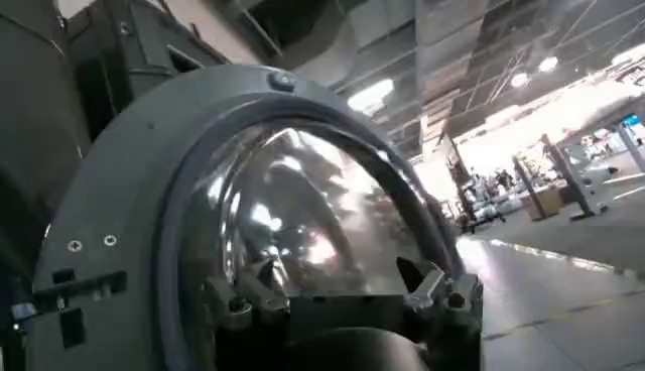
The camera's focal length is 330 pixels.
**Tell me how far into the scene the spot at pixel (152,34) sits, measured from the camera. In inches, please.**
18.1

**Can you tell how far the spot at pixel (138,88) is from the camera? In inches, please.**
16.2

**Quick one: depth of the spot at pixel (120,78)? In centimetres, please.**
41.5

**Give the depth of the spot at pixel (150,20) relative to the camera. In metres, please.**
0.468

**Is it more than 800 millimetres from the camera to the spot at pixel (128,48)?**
No.

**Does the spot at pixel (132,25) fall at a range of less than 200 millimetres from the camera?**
No.

